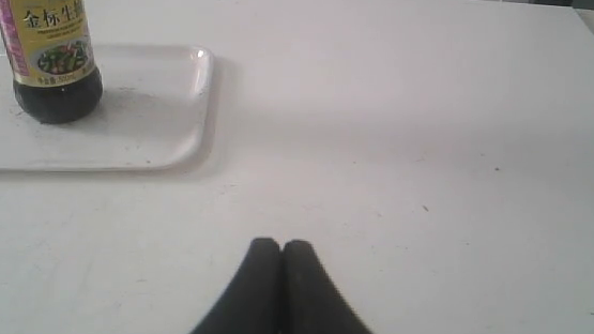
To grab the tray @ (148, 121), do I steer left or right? left
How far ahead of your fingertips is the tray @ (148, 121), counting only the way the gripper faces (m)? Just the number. 0.32
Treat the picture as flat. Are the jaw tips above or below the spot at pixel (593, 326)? above
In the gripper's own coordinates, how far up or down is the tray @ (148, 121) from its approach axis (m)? down by 0.07
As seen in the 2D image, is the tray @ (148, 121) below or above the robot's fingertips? above
